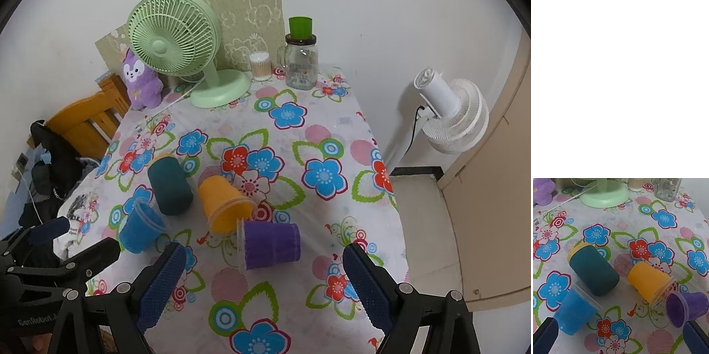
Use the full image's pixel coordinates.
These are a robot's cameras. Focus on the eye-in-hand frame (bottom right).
End to end, the dark teal cup at pixel <593, 273> spans about 11.8 centimeters.
A grasp on the dark teal cup at pixel <593, 273> requires a jaw opening of about 6.5 centimeters.
Relative to the camera, the flowered tablecloth at pixel <667, 217> sits at a depth of 44.4 centimeters.
distance from the blue cup at pixel <576, 312> to the flowered tablecloth at pixel <667, 217> is roughly 39.7 centimeters
The segment joining the purple cup at pixel <687, 308> and the dark teal cup at pixel <593, 273> has a length of 18.6 centimeters.
